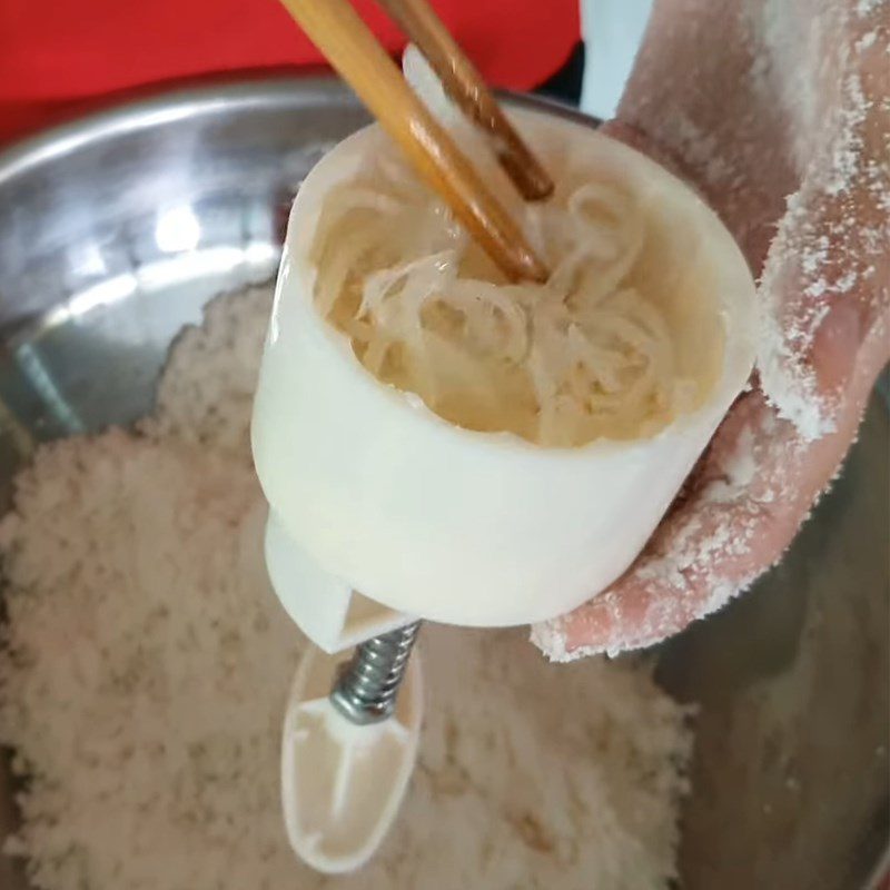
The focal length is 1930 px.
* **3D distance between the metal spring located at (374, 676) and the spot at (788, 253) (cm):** 10.9
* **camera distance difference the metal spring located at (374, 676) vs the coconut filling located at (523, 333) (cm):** 8.7
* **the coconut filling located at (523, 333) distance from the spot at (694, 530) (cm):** 5.3
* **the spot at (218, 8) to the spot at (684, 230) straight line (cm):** 12.7
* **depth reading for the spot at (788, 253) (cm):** 23.6
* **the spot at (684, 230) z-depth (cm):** 23.6
